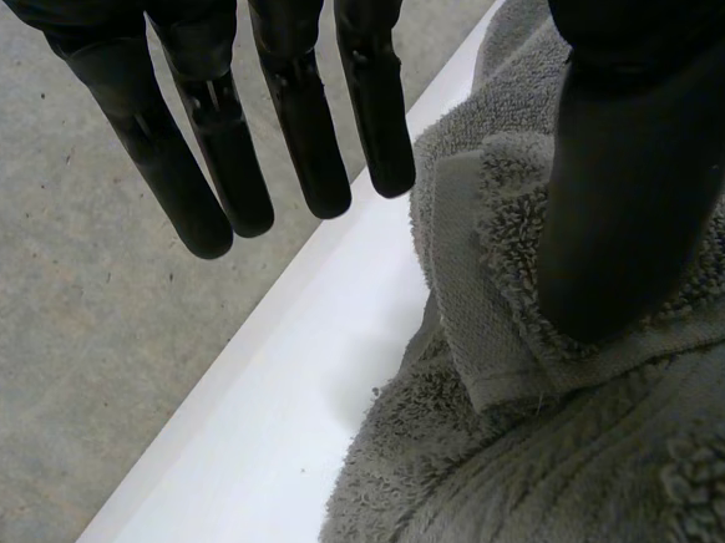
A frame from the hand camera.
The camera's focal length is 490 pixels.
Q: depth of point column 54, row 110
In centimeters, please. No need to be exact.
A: 52
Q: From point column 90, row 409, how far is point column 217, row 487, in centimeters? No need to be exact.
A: 32
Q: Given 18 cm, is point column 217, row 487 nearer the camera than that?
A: no
